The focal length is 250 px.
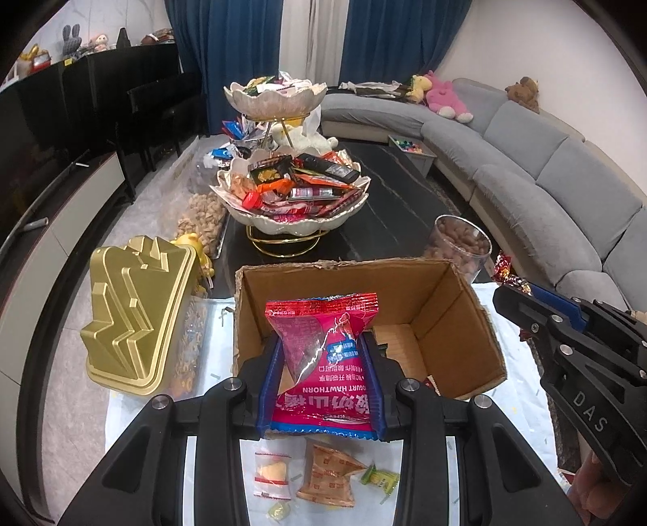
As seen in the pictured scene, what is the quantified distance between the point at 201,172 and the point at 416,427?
1.706ft

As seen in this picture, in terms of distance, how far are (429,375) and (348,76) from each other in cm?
253.9

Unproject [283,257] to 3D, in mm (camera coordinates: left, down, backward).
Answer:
(68, -32, -449)

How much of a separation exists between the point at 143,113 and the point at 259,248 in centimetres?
146.4

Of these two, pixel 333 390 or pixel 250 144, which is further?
pixel 250 144

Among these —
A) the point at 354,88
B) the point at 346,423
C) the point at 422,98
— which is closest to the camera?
the point at 346,423

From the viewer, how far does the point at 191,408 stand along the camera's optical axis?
6.7cm

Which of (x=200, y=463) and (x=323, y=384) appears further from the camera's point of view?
(x=323, y=384)

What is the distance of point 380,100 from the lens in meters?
1.50

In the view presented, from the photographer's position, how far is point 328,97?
4.924 feet

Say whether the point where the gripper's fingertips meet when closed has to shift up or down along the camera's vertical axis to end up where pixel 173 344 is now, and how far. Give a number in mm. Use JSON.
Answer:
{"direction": "down", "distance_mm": 42}

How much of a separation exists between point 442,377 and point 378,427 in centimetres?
26.4

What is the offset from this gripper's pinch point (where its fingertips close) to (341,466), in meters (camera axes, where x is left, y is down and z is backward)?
(-0.023, 0.169, -0.077)

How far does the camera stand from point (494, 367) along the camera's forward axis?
0.19 meters

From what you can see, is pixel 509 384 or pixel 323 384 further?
pixel 509 384

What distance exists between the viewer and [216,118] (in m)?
1.89

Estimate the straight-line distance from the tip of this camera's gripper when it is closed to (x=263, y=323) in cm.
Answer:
18.2

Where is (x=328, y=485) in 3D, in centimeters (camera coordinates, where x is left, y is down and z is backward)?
(-0.8, 22.3, -19.4)

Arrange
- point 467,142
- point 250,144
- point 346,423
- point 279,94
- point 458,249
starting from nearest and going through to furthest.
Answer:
point 346,423 → point 458,249 → point 279,94 → point 250,144 → point 467,142

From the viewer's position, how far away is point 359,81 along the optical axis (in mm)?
1855

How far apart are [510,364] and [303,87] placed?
58.6cm

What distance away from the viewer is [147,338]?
0.20 meters

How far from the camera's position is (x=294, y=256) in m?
0.45

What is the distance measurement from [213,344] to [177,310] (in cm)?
10.0

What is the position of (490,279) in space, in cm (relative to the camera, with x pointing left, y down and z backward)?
(-37.2, 1.0, -45.4)

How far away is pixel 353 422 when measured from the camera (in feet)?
0.27

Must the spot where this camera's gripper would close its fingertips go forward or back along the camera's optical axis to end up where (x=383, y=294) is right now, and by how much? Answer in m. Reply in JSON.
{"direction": "forward", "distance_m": 0.153}
